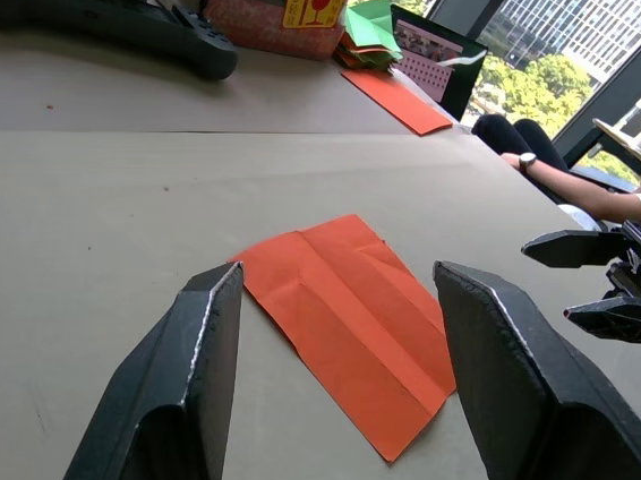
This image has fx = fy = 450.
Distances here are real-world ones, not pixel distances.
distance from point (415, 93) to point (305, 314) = 583 millimetres
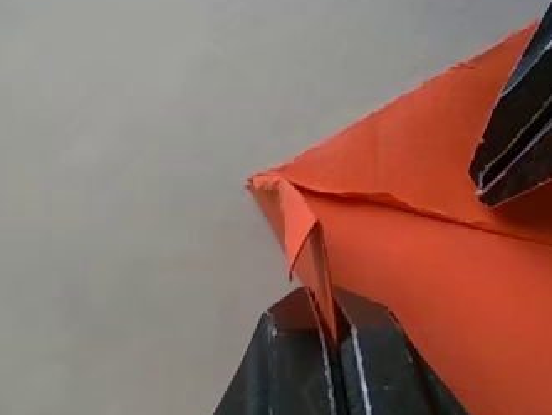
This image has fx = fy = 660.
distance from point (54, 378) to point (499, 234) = 92 millimetres
